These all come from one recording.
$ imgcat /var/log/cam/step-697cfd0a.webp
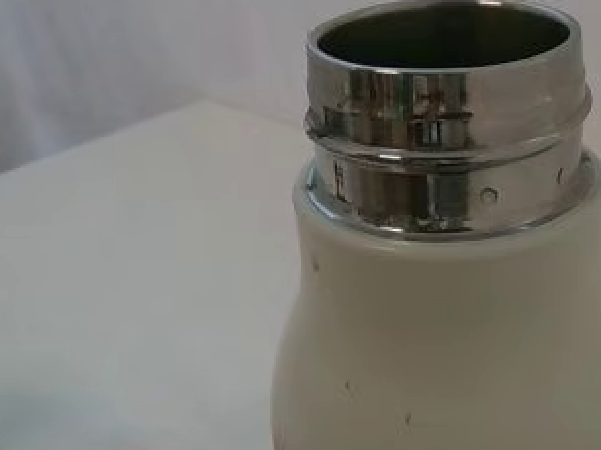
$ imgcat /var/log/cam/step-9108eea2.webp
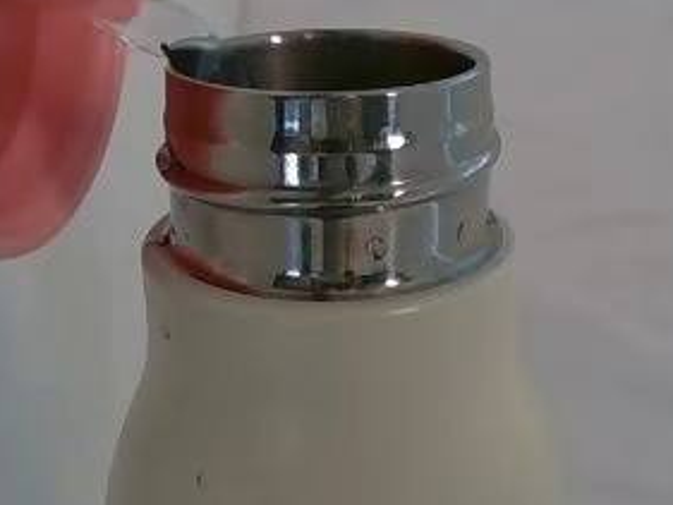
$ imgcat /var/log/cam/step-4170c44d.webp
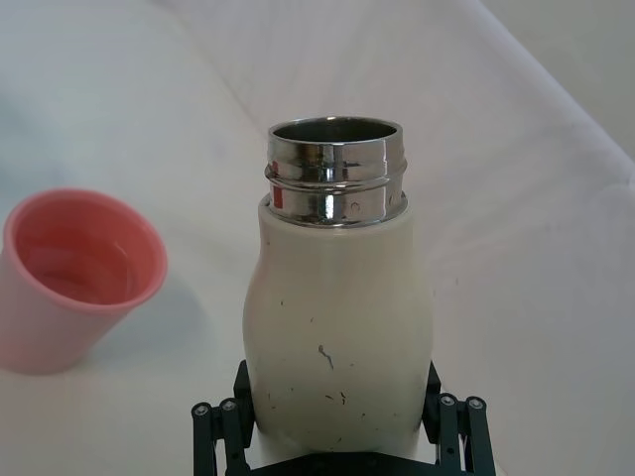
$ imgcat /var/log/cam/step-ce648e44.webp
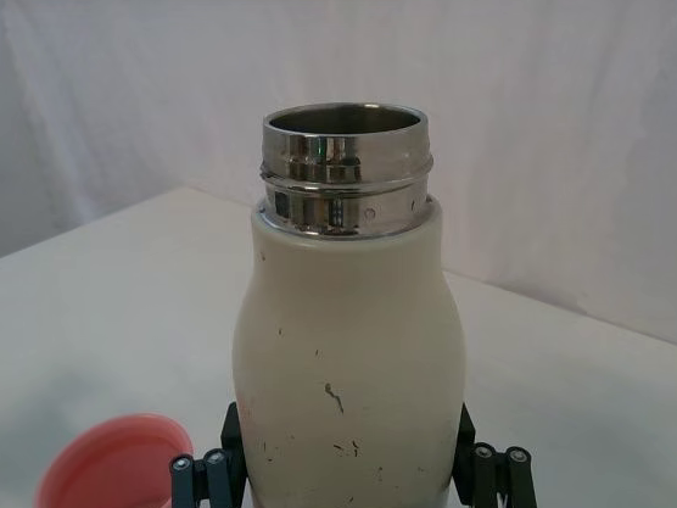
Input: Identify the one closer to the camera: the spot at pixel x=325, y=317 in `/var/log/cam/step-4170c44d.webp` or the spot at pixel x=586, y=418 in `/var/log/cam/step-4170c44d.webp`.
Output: spot at pixel x=325, y=317 in `/var/log/cam/step-4170c44d.webp`
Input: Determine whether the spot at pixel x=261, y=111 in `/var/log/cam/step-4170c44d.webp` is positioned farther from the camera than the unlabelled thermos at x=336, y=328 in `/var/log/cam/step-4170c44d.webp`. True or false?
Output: True.
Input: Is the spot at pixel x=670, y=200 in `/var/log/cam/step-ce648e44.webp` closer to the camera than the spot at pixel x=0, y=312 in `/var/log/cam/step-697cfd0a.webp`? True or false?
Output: True.
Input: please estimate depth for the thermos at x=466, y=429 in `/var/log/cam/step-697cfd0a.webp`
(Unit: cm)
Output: 11.1
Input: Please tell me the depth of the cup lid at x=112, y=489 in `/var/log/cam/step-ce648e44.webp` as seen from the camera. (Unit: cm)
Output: 24.5
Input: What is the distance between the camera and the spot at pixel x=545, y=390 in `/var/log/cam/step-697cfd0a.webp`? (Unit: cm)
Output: 11.0
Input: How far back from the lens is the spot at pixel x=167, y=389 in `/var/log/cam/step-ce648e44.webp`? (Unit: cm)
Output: 37.3
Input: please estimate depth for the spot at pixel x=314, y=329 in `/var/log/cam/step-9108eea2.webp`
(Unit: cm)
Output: 10.5
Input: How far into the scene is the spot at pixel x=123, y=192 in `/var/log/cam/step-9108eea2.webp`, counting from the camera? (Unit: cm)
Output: 36.1
